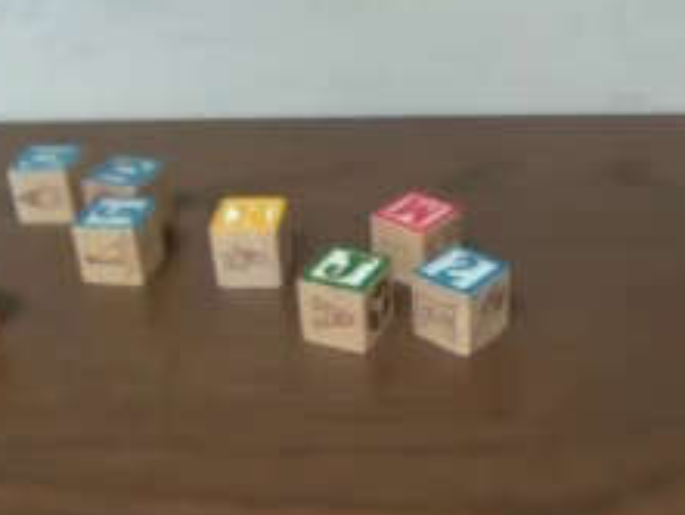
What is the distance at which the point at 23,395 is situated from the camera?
0.407m

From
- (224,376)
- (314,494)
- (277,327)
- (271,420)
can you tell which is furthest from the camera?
(277,327)

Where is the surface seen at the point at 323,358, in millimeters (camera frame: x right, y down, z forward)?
(-7, 41, 412)

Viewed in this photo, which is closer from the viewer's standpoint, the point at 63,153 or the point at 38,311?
the point at 38,311

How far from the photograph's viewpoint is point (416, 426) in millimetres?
371

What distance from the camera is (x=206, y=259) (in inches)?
19.24

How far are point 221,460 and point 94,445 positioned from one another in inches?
1.93

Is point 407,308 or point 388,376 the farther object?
point 407,308

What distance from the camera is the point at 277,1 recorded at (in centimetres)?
59.9

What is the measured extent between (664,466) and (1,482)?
0.232m

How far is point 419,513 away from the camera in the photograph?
33.3cm

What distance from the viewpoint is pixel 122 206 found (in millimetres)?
472

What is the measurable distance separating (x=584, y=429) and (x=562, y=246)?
0.435 ft

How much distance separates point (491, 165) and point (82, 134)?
0.820ft

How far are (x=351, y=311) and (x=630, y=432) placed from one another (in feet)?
0.391

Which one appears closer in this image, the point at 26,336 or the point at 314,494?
the point at 314,494

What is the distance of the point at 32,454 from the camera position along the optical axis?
375 mm

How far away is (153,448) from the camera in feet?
1.223

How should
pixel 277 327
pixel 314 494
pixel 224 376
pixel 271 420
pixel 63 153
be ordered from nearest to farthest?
pixel 314 494
pixel 271 420
pixel 224 376
pixel 277 327
pixel 63 153

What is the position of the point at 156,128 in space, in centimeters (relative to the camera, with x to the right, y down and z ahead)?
(-11.2, -7.8, 62.9)

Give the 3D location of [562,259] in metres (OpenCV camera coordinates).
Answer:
(0.104, 0.001, 0.467)

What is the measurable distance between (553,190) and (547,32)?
0.385 feet

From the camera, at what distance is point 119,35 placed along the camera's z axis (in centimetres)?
61.9
